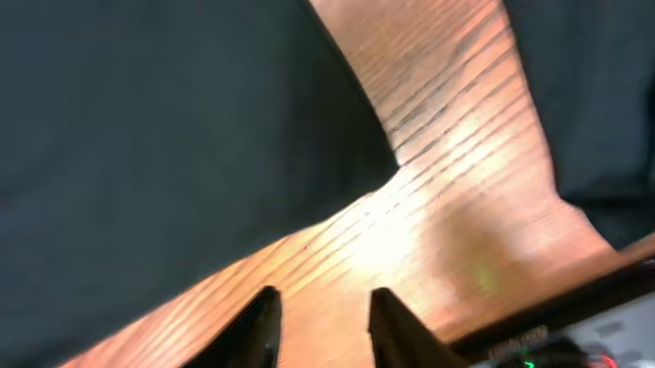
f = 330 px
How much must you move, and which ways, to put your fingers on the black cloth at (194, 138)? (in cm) left: 7.4 centimetres / up: 1.6 centimetres / forward: 11.0 centimetres
